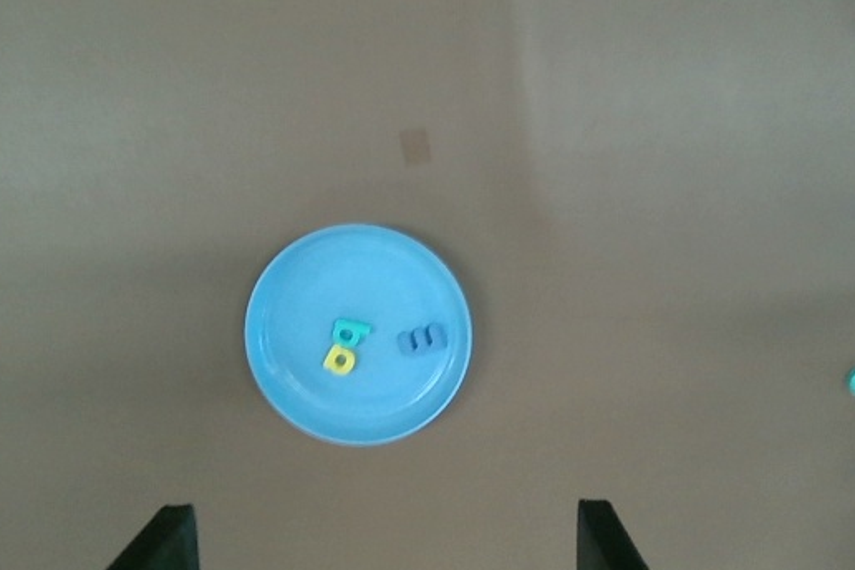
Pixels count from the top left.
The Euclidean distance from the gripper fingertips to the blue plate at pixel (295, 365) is 0.433 m.
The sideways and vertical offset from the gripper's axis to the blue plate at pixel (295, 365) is 0.113 m to the left and 0.060 m down.
